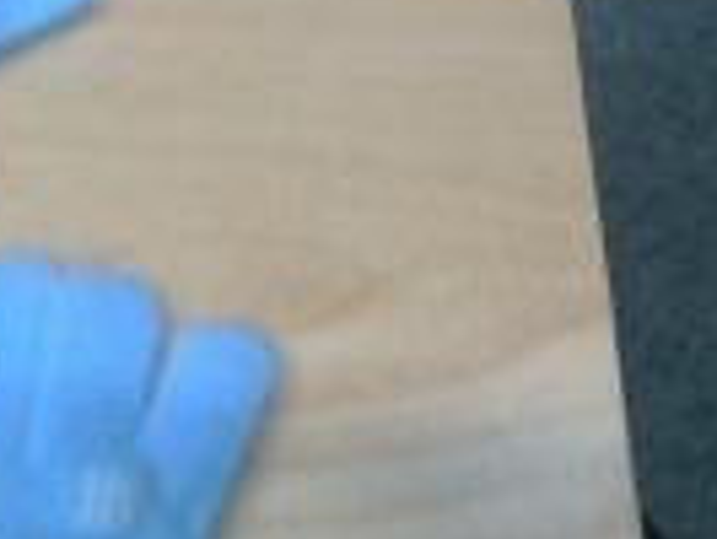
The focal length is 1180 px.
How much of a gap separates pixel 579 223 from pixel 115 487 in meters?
0.10

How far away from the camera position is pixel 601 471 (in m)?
0.20

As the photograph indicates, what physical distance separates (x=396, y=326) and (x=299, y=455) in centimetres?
3.0

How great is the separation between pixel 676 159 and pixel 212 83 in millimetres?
878

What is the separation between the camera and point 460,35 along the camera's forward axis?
0.26 metres

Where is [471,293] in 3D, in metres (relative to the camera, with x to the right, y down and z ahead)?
(0.020, 0.004, 0.217)

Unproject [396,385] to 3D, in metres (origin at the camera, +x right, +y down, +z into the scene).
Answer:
(0.006, 0.019, 0.205)

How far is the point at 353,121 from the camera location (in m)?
0.24

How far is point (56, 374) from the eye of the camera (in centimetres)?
19.3

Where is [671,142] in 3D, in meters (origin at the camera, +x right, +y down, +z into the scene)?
(0.284, -0.117, 1.071)

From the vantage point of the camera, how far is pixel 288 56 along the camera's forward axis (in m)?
0.25

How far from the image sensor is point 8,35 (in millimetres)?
239

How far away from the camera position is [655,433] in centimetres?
90.6

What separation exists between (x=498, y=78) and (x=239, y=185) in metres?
0.06

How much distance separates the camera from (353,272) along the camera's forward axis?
0.716ft

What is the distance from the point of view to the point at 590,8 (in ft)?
3.83

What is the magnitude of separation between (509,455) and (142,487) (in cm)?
6.0

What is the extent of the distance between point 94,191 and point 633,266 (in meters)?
0.82
